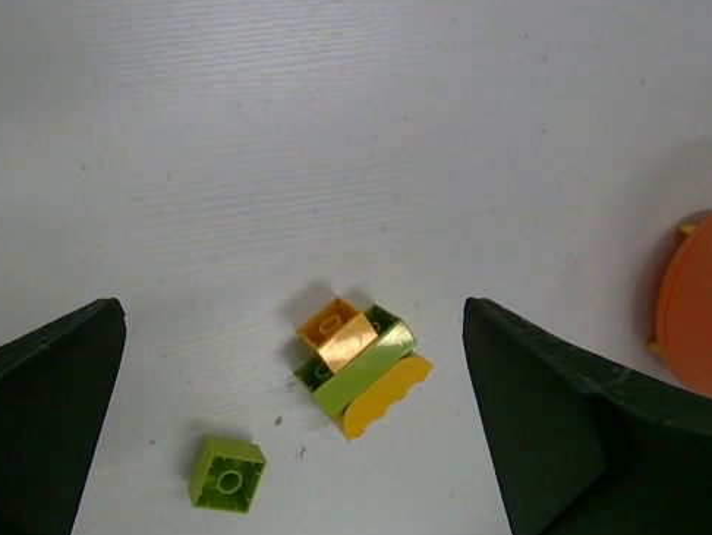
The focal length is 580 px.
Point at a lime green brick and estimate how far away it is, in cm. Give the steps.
Position in the image: (227, 468)
Endpoints: (218, 509), (236, 439)
Apparent span = sqrt((236 - 218)^2 + (509 - 439)^2) = 72 px
Real span: about 3.7 cm
Depth = focal length * real span / apparent span = 580 * 3.7 / 72 = 29.8 cm
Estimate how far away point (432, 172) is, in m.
0.336
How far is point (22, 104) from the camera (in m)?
0.257
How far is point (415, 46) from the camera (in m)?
0.318
